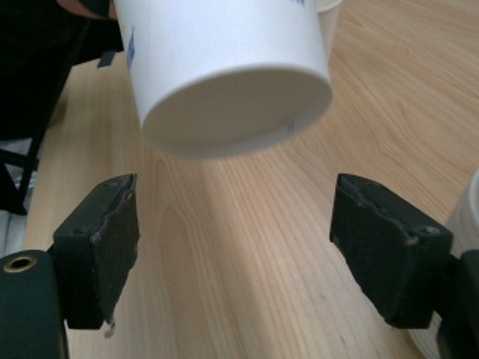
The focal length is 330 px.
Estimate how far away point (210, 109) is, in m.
0.083
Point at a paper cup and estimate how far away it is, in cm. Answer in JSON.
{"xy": [229, 71], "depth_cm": 6.9}
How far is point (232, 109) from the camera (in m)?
0.085
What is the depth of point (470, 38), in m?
0.340
